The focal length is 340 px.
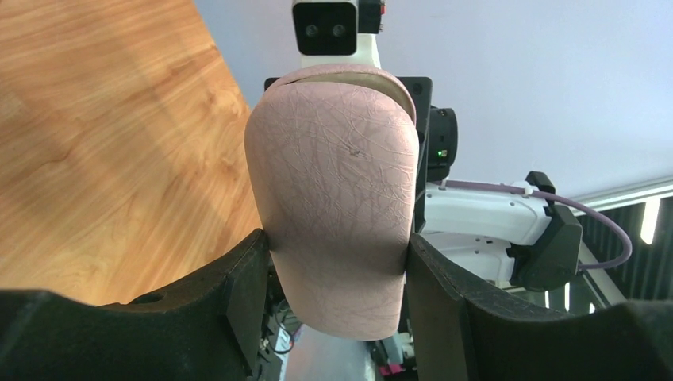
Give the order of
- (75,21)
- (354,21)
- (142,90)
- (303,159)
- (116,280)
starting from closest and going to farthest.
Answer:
1. (303,159)
2. (354,21)
3. (116,280)
4. (75,21)
5. (142,90)

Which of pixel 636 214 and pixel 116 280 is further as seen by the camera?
pixel 636 214

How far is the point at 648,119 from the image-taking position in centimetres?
64.4

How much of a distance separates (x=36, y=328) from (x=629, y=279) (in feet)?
15.500

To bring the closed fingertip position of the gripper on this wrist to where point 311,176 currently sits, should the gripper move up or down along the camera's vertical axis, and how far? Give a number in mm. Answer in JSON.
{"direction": "up", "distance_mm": 25}

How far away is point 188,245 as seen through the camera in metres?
0.376

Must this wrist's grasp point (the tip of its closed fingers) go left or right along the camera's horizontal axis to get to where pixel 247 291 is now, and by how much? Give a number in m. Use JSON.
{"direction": "left", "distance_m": 0.026}

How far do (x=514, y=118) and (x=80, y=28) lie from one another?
669 mm

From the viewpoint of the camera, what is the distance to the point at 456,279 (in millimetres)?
91

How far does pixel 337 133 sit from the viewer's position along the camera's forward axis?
114 mm

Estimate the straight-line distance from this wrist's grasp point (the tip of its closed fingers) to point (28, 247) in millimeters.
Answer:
229

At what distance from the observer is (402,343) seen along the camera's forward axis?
38.11 inches

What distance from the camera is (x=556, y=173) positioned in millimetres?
726

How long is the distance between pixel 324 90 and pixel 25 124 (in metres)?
0.264

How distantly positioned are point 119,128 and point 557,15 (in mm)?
644

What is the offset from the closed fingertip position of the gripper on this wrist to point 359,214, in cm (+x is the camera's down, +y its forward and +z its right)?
(-1.1, -2.3, 0.7)

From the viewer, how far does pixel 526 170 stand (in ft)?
2.377

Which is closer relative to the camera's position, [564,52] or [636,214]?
[564,52]

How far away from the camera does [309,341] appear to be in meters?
0.598

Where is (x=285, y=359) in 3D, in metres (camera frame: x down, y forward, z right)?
(0.245, 0.504, -0.085)

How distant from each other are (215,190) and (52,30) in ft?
0.734

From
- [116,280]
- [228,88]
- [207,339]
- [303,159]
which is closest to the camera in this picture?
[207,339]

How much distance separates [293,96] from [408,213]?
5.8 centimetres

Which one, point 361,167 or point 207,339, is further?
point 361,167

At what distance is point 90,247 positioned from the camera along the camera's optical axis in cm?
27.0

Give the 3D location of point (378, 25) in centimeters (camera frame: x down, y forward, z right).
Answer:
(-11.5, 23.2, 2.4)

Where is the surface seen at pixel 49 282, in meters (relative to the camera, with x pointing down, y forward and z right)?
(0.062, 0.237, -0.205)
